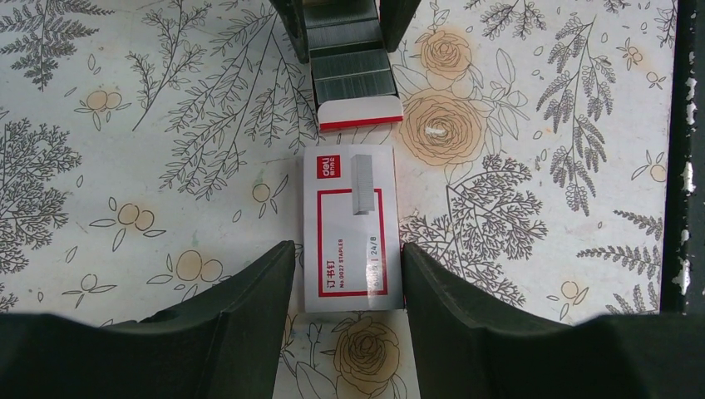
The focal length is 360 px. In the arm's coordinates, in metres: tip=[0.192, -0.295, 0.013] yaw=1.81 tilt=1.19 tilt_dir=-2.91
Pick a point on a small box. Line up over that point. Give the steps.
Small box: at (351, 222)
Where the gripper would land: (348, 248)
Offset right in the image ≈ 0.001 m
Offset up in the image ≈ 0.009 m
Image right, in the arm's axes = (cos(yaw), sin(yaw)) = (cos(1.81), sin(1.81)) = (-0.237, 0.972)
Image up, in the arm's axes = (-sin(yaw), cos(yaw)) = (-0.972, -0.237)
Move = offset right × image right + offset up × image up = 0.001 × (-0.237, 0.972) + 0.009 × (-0.972, -0.237) = (-0.009, -0.001) m
Goal = tip + move = (0.192, -0.295) + (-0.009, -0.001) = (0.183, -0.296) m
Length of the move = √((-0.009)² + (-0.001)²) = 0.009 m
Already lined up (within 0.02 m)? 0.009 < 0.02, so yes
